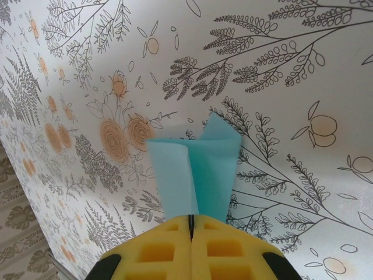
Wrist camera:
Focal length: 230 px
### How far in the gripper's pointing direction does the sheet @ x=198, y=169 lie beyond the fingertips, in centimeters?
5.0 cm from the fingertips.

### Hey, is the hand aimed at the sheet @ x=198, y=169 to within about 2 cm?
yes

